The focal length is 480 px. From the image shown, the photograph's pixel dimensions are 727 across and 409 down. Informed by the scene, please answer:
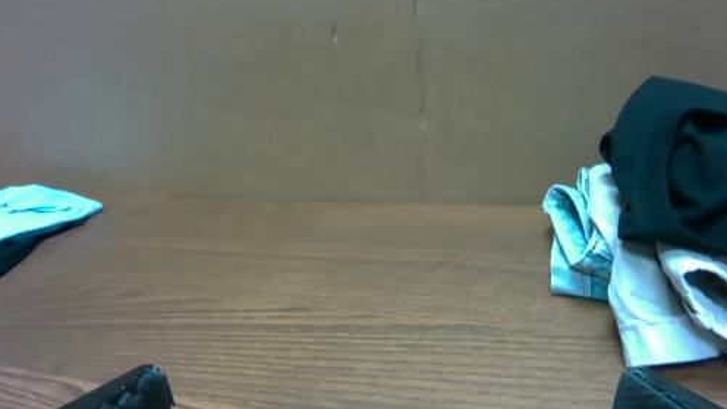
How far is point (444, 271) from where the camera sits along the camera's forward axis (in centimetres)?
48.2

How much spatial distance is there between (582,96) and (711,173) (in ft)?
0.770

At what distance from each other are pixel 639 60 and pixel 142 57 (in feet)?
2.047

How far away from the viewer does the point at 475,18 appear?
525mm

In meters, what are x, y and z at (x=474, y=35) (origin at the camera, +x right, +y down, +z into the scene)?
(0.125, -0.190, 0.533)

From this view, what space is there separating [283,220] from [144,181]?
11.11 inches

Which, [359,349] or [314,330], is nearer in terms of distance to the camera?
[359,349]

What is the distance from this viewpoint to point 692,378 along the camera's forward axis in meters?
0.316

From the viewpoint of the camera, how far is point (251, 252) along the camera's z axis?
565 mm

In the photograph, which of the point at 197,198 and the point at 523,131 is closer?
the point at 523,131

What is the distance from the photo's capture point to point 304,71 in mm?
610

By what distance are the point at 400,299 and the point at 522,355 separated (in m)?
0.126

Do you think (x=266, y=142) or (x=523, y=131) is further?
(x=266, y=142)

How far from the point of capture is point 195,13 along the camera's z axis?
0.616m

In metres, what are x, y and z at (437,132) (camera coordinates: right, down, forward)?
(0.094, -0.090, 0.599)

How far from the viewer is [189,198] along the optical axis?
754 millimetres

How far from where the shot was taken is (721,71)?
481 mm

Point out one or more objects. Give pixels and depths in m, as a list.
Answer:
- brown wall [365, 75]: 0.590 m
